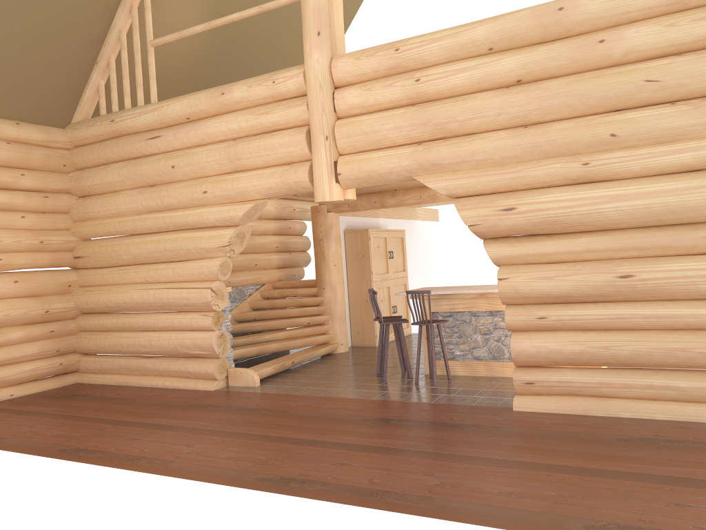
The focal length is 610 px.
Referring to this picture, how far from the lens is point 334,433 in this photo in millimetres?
6461

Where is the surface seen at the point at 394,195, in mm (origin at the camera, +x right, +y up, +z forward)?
(755, 1275, 11255)

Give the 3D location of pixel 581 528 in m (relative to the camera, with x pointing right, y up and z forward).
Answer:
(1.47, -1.69, 3.92)

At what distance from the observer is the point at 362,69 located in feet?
25.5

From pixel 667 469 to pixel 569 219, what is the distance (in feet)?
8.94

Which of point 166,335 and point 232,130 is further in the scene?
point 166,335

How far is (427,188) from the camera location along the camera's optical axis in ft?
35.8

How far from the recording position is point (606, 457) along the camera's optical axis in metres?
5.18

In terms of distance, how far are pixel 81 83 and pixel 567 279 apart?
8.46m

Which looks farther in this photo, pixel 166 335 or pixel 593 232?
pixel 166 335

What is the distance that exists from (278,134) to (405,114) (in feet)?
6.30

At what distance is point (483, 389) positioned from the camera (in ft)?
26.3

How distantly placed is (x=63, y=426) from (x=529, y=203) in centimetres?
618

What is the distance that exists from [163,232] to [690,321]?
7.45 m

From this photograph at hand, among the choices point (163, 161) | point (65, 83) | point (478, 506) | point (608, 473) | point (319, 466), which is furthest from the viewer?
point (65, 83)

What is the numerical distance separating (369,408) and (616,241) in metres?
3.39

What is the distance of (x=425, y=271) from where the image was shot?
16.5m

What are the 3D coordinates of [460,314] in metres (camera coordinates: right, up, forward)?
(1.59, -0.73, 9.06)

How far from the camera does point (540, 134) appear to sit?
6698 mm

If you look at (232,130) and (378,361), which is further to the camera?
(378,361)

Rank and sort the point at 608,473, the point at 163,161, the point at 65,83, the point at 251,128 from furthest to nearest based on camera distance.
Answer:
the point at 65,83 → the point at 163,161 → the point at 251,128 → the point at 608,473

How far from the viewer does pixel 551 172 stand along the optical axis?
669cm

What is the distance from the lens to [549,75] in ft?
22.3
